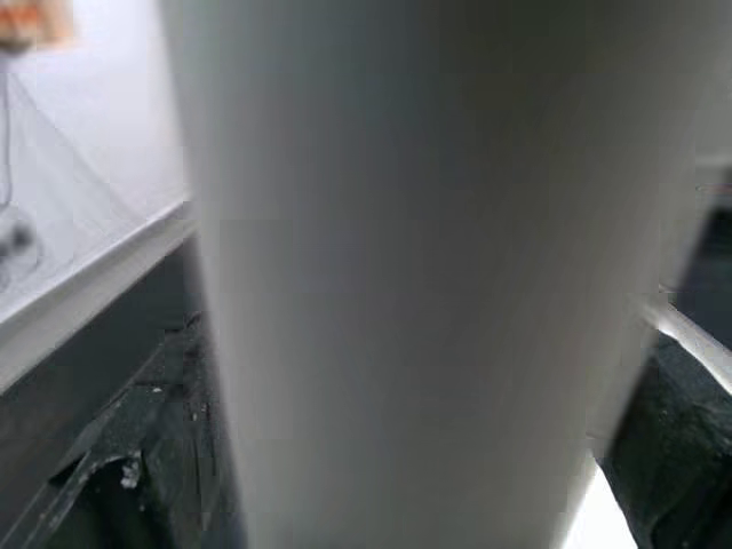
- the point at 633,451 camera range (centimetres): 7.2
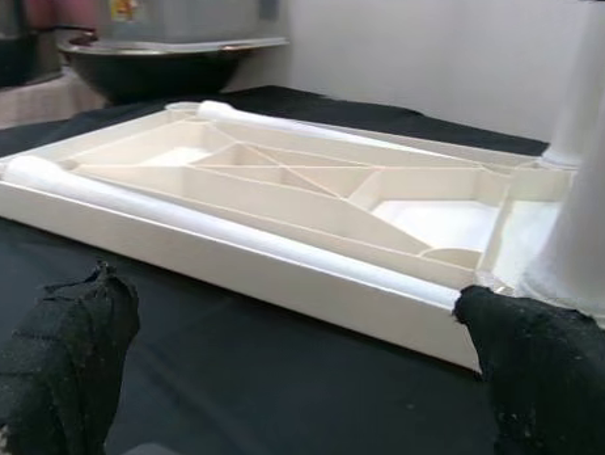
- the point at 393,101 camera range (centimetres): 86.6
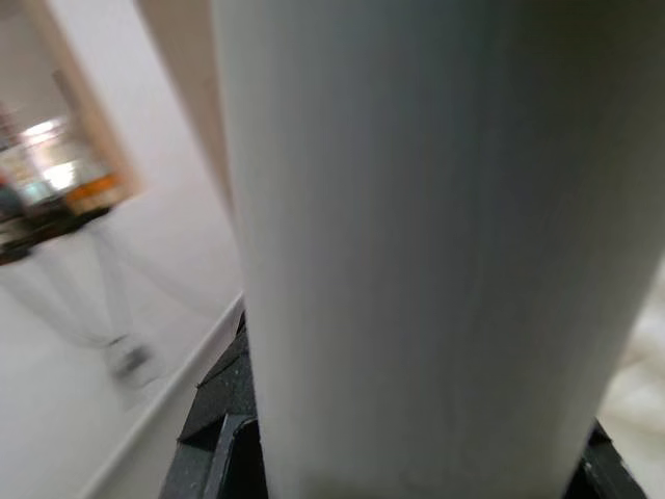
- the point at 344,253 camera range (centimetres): 4.8
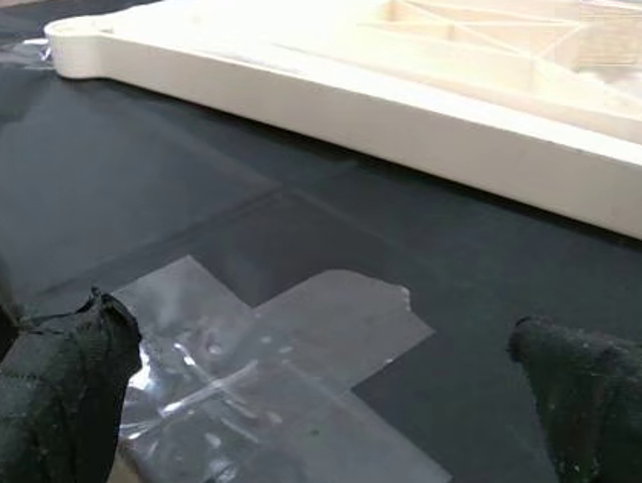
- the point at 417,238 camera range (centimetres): 28.1
